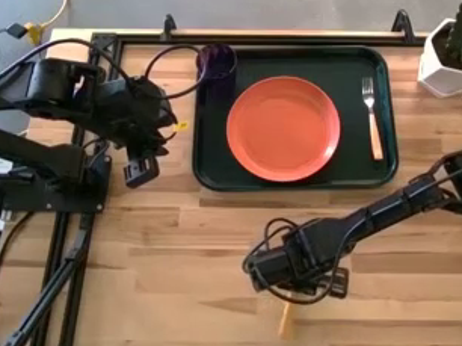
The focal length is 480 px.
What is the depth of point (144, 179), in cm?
73.0
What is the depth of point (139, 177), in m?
0.727
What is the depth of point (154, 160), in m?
0.738
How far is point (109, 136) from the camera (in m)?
0.725
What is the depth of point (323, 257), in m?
0.734
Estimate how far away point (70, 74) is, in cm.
64.0
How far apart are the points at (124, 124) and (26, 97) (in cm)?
14.3
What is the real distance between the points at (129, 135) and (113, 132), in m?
0.028
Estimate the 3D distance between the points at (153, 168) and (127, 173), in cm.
4.3
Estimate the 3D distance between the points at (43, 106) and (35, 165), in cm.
31.2
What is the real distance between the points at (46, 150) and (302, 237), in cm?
50.0
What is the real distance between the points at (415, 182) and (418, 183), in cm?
0.6
